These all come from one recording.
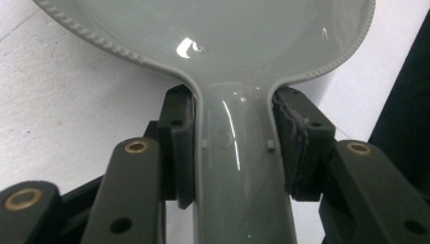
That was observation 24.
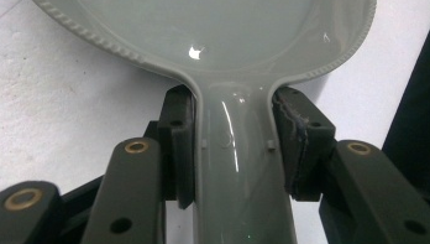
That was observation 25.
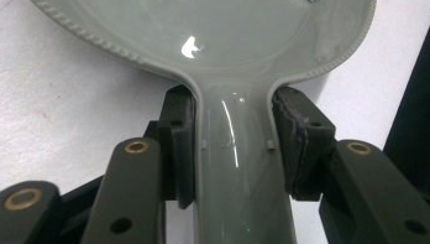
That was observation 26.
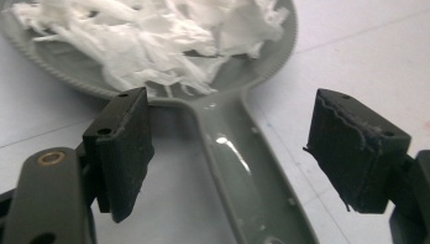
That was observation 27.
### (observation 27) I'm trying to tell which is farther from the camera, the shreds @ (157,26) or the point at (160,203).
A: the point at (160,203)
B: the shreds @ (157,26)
B

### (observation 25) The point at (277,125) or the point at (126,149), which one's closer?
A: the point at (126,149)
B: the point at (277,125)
A

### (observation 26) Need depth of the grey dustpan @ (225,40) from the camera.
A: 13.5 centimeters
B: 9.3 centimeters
A

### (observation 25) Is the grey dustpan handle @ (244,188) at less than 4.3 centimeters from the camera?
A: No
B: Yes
A

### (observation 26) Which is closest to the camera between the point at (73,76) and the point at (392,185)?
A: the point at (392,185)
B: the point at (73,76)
A

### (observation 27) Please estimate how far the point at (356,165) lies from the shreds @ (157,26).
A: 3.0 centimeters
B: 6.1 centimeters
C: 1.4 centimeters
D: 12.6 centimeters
D

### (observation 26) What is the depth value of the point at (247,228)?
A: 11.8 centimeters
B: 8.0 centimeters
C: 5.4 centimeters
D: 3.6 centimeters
B

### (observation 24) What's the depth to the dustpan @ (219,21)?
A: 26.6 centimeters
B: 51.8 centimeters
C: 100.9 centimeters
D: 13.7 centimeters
D

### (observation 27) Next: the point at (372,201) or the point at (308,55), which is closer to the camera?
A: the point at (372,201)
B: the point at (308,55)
A

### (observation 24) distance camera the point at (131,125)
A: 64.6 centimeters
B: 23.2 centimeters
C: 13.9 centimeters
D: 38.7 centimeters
C

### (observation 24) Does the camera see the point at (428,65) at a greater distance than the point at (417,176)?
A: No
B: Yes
B

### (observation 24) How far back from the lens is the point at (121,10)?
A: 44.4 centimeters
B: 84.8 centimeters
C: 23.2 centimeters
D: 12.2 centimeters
D

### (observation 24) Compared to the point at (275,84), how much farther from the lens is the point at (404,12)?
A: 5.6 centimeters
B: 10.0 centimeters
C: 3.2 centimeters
B

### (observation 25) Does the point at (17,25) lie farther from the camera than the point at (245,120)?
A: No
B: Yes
B

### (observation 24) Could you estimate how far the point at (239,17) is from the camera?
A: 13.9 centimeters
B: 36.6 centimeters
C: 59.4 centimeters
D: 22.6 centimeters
A

